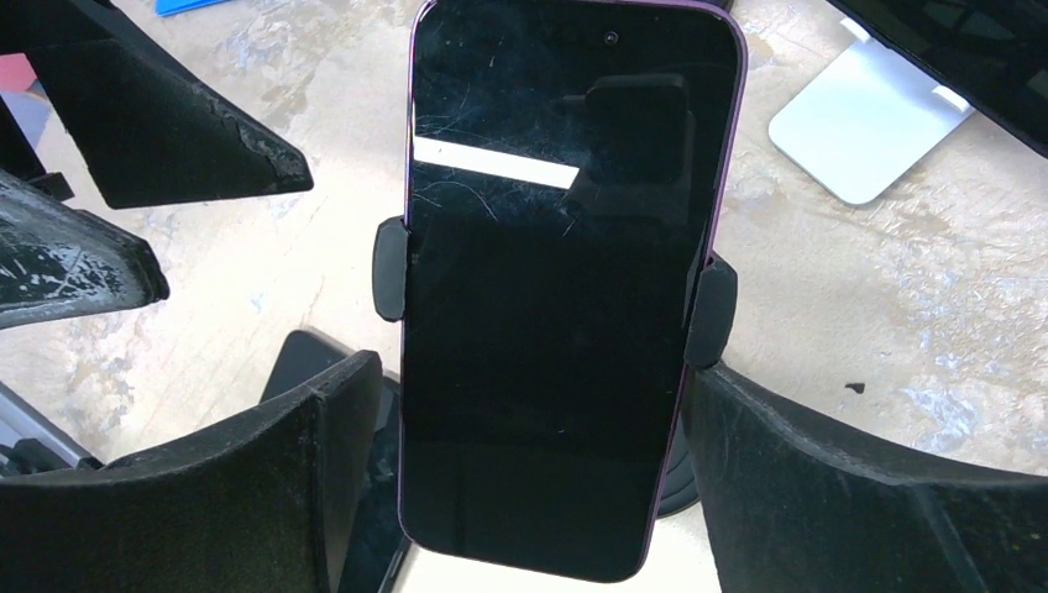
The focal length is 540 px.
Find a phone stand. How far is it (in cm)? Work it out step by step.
Pixel: (871, 114)
Edges: (810, 83), (917, 160)
Apparent span = √((917 − 810)² + (160 − 83)²) = 132 px
Physical span ≈ 6.6 cm
Distance = focal length × physical span / apparent span = 540 × 6.6 / 132 = 27.0 cm
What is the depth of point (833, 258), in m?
0.273
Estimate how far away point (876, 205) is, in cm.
27.0
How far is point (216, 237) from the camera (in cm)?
42.1
